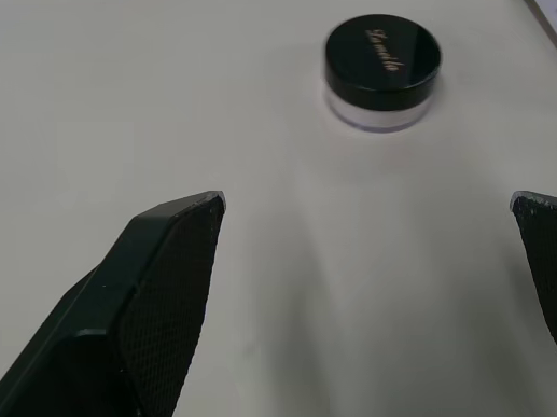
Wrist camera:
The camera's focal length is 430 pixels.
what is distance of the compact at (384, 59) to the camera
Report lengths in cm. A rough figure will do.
roughly 18 cm
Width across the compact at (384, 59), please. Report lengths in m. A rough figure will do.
roughly 0.05 m
